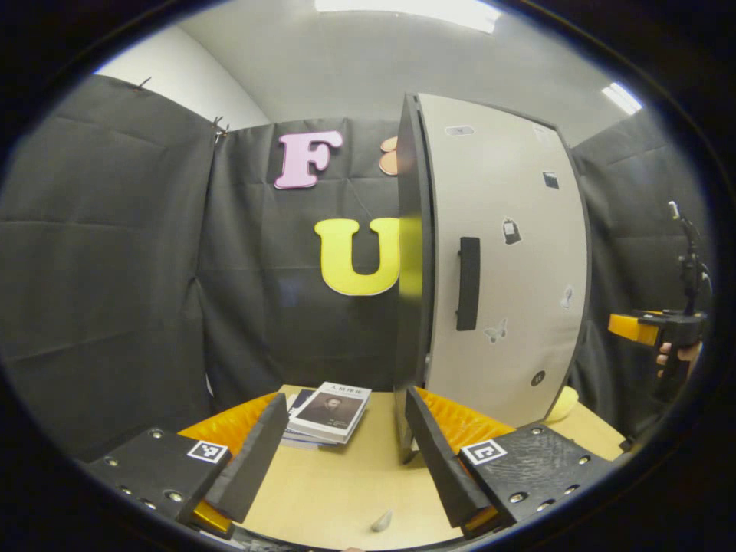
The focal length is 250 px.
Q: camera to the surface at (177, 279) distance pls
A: 28.6 inches.
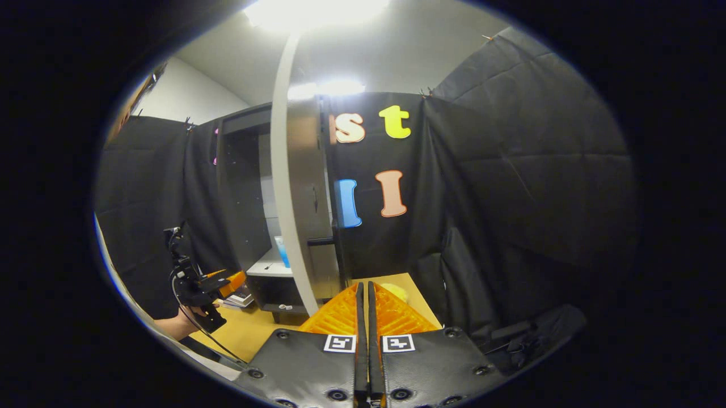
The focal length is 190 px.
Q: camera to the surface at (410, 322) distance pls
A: 2.9 inches.
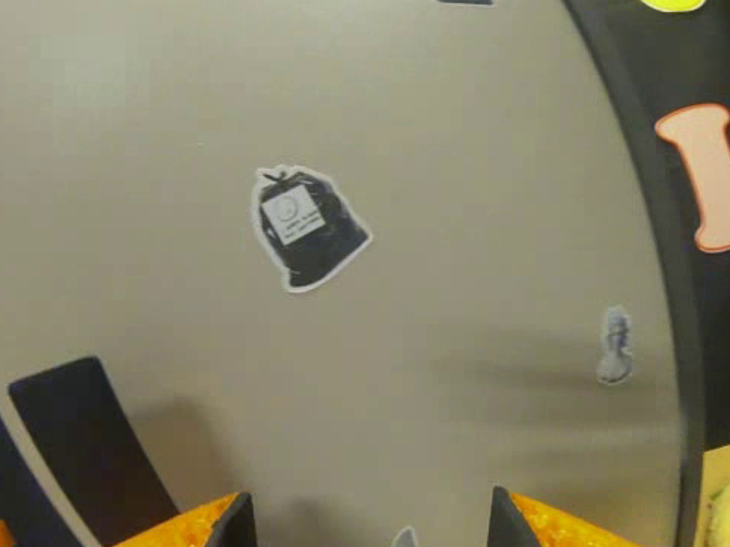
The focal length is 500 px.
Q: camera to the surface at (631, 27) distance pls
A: 23.8 inches.
